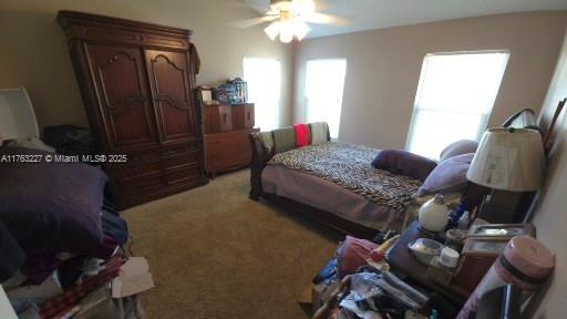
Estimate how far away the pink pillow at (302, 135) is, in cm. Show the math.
Edge pixels: (301, 123), (301, 146)
Physical size: about 33.8 cm
Size in pixels = 146 - 123 = 23 px
Focal length: about 230 px
Depth = focal length * physical size / size in pixels = 230 * 33.8 / 23 = 338.0 cm
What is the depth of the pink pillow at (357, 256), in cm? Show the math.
Edge pixels: (338, 246), (378, 246)
Physical size: about 23.2 cm
Size in pixels = 378 - 338 = 40 px
Depth = focal length * physical size / size in pixels = 230 * 23.2 / 40 = 133.4 cm
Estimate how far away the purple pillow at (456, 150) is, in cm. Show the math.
Edge pixels: (440, 153), (478, 143)
Physical size: about 36.2 cm
Size in pixels = sqrt((478 - 440)^2 + (153 - 143)^2) = 39 px
Depth = focal length * physical size / size in pixels = 230 * 36.2 / 39 = 213.5 cm
